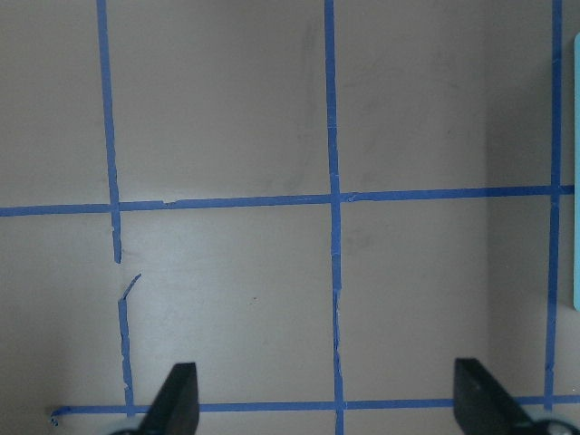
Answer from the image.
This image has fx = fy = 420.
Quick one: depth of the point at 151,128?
46.1 centimeters
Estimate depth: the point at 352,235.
46.7 centimeters
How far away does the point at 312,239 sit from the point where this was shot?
46.9 centimeters
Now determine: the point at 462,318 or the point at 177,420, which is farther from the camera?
The point at 462,318
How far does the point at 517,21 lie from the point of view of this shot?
43.8 centimeters
